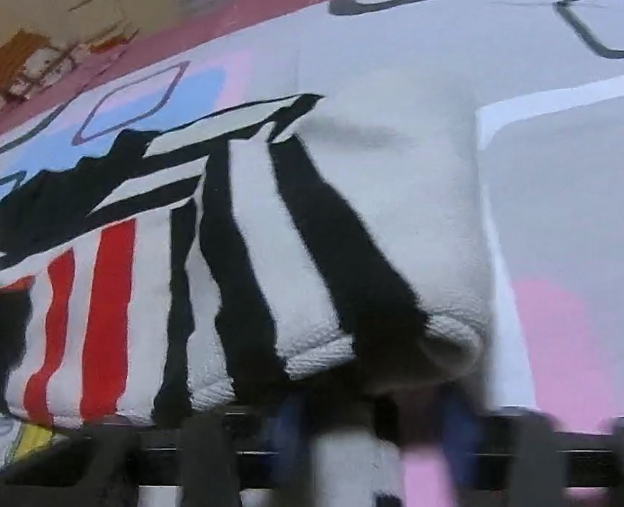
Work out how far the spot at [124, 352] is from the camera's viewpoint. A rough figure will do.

19 cm

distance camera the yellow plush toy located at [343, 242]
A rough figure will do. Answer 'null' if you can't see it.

null

